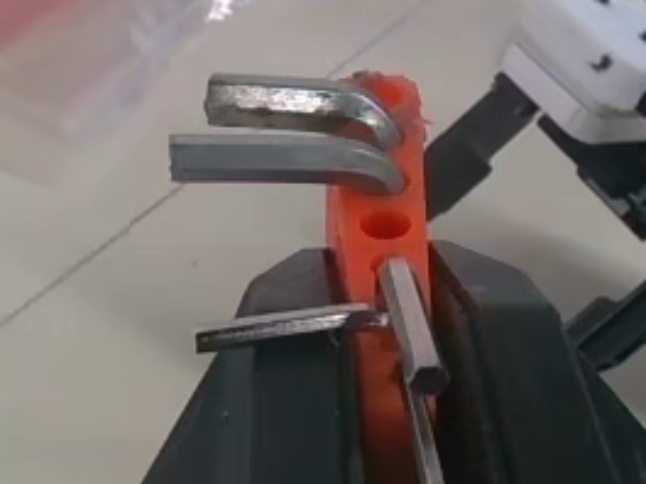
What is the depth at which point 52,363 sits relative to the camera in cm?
30.2

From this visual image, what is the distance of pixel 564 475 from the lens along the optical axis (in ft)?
0.212

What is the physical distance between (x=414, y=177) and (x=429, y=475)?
30 millimetres

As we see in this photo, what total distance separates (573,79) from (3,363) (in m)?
0.189

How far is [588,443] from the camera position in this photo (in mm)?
67

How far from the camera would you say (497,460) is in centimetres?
6.6

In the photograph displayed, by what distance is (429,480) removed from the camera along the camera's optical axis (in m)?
0.072

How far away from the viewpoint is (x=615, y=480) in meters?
0.065

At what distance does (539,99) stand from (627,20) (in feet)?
0.101

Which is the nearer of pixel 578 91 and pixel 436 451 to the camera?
pixel 436 451

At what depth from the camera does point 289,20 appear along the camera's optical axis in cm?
51.6

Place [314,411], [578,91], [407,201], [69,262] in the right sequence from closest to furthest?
[314,411] → [407,201] → [578,91] → [69,262]

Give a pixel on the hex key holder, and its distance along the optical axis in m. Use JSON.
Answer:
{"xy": [378, 253], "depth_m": 0.085}

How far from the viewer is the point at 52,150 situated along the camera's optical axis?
1.285ft

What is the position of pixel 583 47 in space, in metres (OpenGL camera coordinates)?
(0.067, 0.051, -0.252)

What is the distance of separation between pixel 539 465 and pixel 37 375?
256mm

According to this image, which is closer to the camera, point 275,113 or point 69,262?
point 275,113

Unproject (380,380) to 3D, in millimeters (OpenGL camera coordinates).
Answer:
(4, -11, -78)
